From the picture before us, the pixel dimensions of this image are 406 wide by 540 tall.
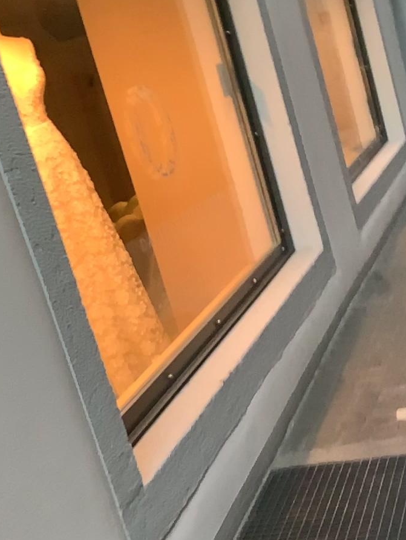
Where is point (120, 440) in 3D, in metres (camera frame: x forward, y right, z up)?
(2.42, -0.20, -0.43)

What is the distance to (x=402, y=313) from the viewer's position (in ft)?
13.9

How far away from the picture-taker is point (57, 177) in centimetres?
424

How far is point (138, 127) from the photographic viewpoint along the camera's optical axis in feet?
14.9

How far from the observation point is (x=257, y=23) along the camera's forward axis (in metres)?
4.45

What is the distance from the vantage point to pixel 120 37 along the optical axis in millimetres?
4503

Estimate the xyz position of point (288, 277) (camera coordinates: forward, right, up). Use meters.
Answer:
(4.04, 0.36, -0.03)

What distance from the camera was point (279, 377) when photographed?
3.54 m

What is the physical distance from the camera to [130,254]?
4.30 metres

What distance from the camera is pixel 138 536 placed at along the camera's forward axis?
7.80 ft

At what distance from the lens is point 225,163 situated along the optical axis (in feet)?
14.8
